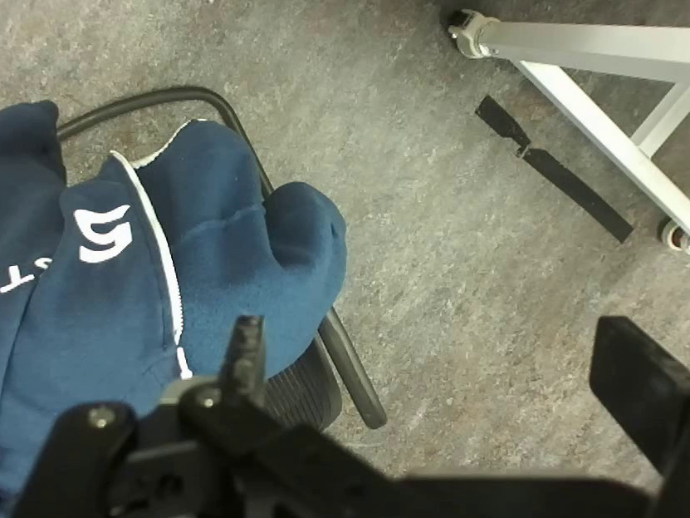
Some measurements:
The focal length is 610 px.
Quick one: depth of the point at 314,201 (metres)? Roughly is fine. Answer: 0.58 metres.
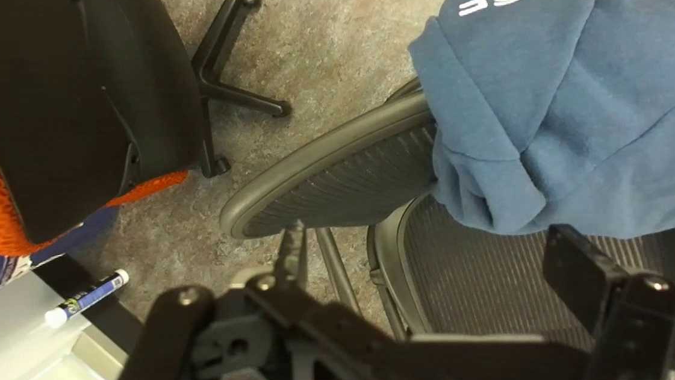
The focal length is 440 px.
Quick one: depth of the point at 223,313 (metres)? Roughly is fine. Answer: 0.11 metres.
